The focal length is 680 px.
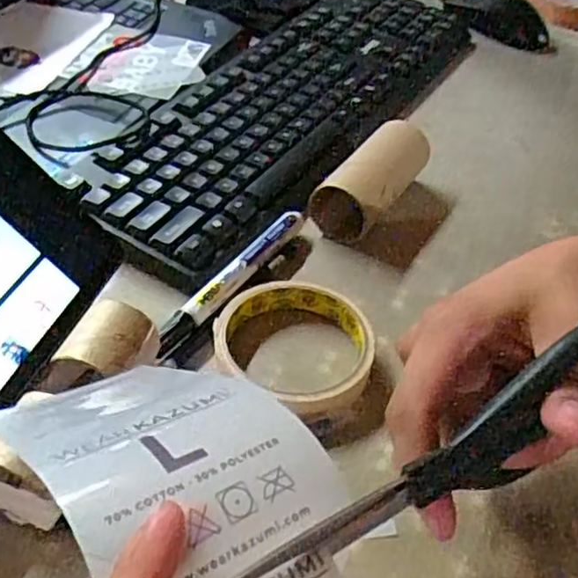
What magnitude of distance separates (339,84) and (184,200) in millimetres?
199

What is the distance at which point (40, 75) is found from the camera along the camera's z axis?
1.787 ft

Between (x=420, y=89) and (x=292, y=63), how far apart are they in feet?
0.387

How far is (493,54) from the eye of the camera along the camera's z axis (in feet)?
2.192

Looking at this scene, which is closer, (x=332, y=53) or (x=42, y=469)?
(x=42, y=469)

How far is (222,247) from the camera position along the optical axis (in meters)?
0.414

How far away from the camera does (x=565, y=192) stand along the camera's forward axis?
0.519 m

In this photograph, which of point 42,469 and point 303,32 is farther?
point 303,32

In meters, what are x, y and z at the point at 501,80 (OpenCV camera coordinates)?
(0.199, -0.196, 0.636)

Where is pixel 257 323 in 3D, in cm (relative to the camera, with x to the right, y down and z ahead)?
(-1.9, 2.0, 39.6)

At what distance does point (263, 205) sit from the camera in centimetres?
44.3

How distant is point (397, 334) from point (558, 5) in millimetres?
1968

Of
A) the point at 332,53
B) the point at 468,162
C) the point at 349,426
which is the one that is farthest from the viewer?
the point at 332,53

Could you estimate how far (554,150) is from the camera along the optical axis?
0.556 metres

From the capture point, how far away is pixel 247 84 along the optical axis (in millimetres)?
528

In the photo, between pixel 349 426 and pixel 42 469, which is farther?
pixel 349 426

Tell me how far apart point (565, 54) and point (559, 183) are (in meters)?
0.232

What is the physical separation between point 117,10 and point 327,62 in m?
0.213

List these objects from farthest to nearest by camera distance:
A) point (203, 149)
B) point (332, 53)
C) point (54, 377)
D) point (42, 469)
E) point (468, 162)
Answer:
point (332, 53)
point (468, 162)
point (203, 149)
point (54, 377)
point (42, 469)

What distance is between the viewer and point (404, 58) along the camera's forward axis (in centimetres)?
60.2

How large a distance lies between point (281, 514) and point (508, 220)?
0.346 meters

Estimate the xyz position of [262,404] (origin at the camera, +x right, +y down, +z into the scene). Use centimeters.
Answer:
(-0.9, 3.9, 23.1)

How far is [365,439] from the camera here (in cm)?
34.7
